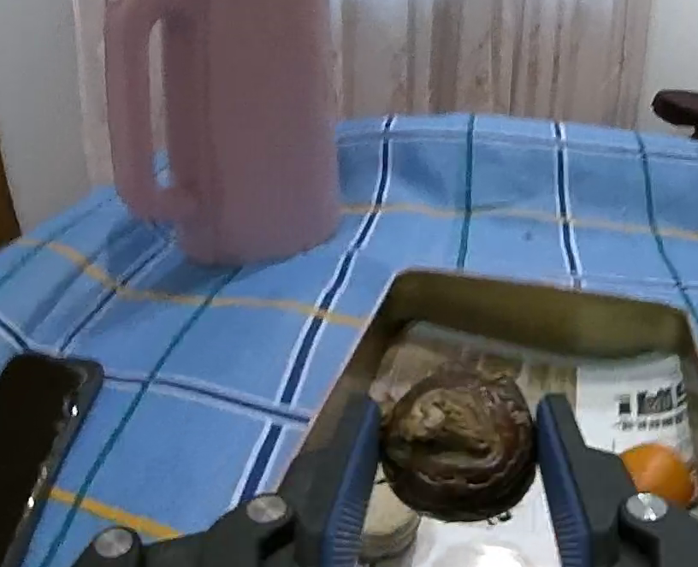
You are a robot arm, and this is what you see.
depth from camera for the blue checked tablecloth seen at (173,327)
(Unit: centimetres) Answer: About 30.6 centimetres
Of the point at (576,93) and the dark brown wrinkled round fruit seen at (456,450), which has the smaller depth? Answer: The dark brown wrinkled round fruit seen at (456,450)
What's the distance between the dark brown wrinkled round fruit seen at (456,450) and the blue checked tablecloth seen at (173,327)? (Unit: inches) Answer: About 9.3 inches
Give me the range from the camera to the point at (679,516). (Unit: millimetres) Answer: About 65 millimetres
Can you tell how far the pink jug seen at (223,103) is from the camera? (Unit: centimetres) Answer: About 32.0 centimetres
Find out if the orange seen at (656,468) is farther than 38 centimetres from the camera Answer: No
